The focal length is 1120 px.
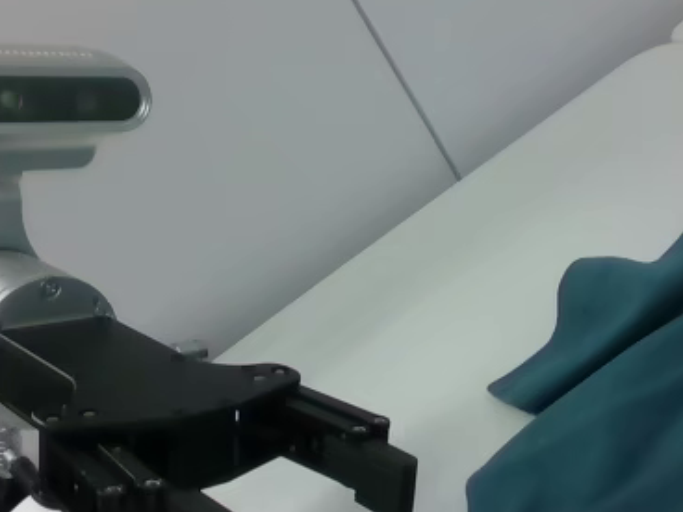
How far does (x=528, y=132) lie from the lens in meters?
0.893

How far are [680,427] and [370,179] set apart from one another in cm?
47.1

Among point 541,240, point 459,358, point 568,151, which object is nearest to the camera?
point 459,358

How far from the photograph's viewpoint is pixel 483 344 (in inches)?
23.40

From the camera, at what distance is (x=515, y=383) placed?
20.49 inches

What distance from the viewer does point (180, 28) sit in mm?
800

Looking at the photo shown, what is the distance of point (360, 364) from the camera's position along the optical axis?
0.663m

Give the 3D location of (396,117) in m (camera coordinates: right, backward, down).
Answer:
(0.042, -0.862, -0.106)

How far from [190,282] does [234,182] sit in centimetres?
8.3

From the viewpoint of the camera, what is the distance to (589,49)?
89.2 centimetres

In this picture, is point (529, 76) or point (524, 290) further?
point (529, 76)

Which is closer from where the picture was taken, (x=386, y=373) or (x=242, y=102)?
(x=386, y=373)

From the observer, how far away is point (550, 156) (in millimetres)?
785

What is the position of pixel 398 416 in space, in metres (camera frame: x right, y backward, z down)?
(0.029, -0.577, 0.083)

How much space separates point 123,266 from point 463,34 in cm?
31.0

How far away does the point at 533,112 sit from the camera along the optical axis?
2.926 feet

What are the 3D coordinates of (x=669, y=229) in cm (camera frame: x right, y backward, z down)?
(16.9, -58.6, -1.4)

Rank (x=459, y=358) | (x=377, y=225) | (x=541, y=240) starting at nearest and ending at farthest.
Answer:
(x=459, y=358), (x=541, y=240), (x=377, y=225)

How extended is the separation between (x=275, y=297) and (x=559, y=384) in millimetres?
395

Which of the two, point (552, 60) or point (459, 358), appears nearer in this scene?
point (459, 358)

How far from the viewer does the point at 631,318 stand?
50.1 centimetres

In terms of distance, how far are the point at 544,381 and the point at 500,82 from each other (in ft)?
1.378

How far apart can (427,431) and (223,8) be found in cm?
39.0
